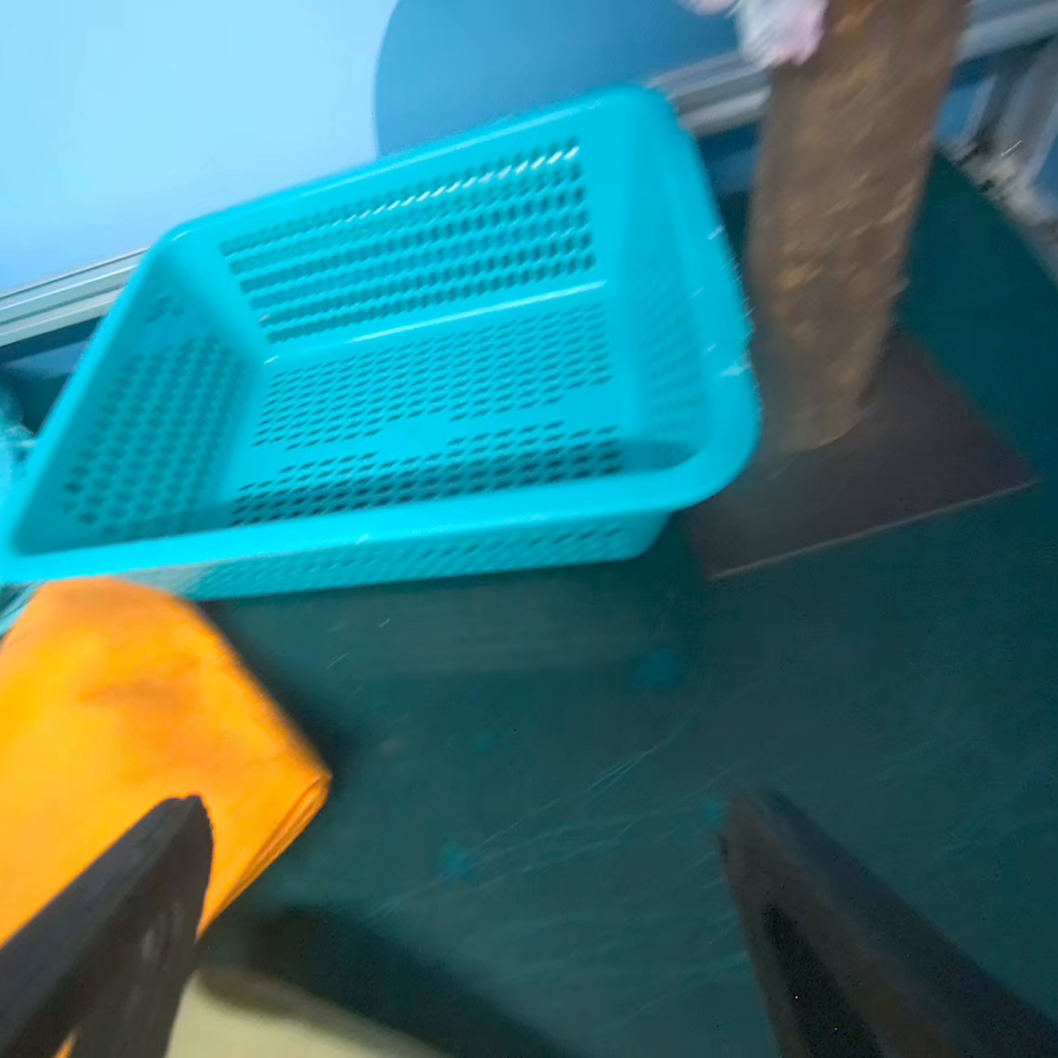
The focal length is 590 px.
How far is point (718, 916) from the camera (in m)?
0.221
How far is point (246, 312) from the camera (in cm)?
44.9
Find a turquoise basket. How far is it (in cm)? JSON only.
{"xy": [409, 372], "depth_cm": 42.6}
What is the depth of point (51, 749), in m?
0.299
